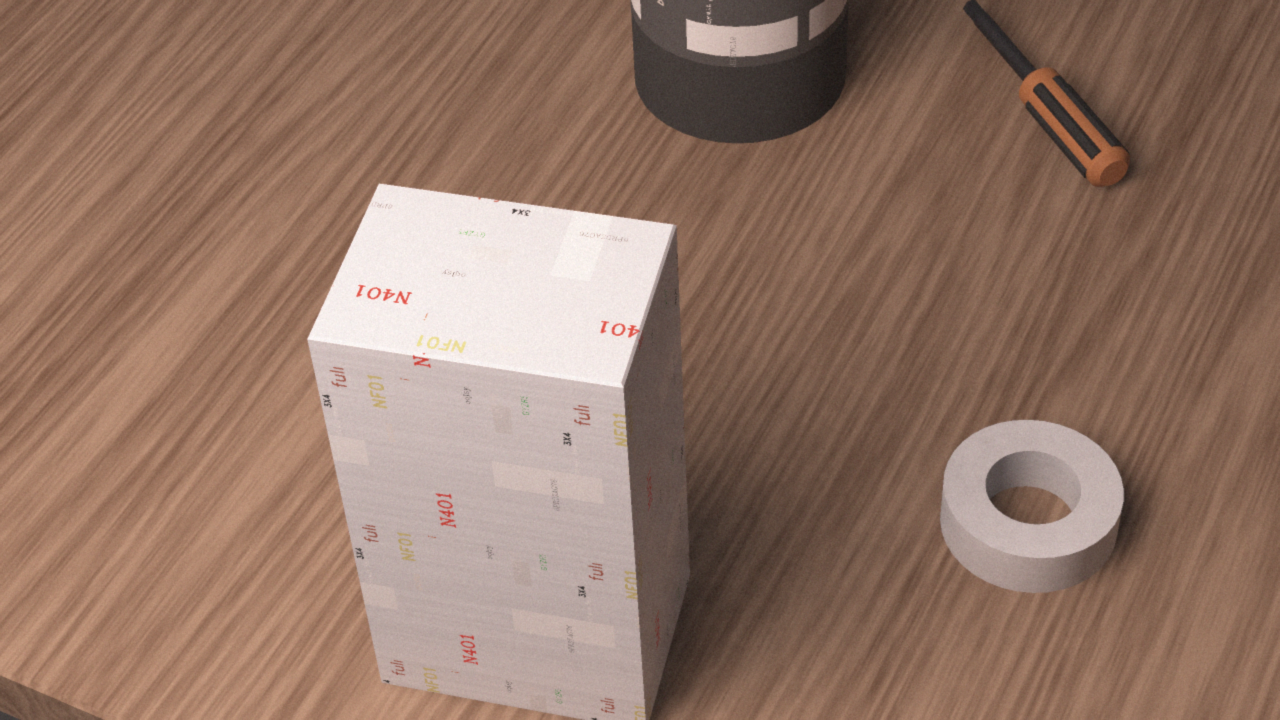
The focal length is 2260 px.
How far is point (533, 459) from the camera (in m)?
0.635
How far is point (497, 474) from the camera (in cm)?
64.4
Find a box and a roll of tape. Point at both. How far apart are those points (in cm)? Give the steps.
Box: pixel (511, 448), depth ≈ 63.4 cm
Roll of tape: pixel (1020, 543), depth ≈ 74.6 cm
Difference in the image plane ≈ 16.5 cm
Depth difference = 74.6 - 63.4 = 11.2 cm
Straight-line distance = √(difference in the image plane² + depth difference²) = √(16.5² + 11.2²) = 19.9 cm
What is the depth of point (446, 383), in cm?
61.9
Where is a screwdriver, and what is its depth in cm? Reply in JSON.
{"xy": [1059, 109], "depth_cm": 89.1}
